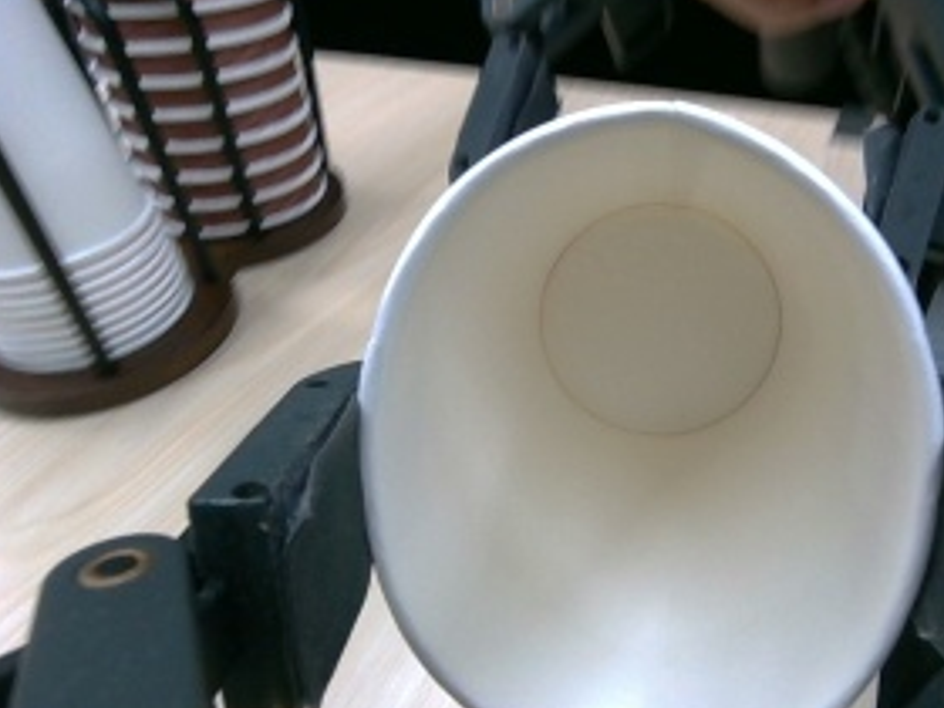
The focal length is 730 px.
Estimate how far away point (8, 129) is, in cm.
22.8
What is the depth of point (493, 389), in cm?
11.7
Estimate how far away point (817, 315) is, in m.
0.099
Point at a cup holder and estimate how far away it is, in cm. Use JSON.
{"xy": [52, 392], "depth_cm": 26.9}
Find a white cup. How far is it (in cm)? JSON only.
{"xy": [652, 439], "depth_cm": 14.0}
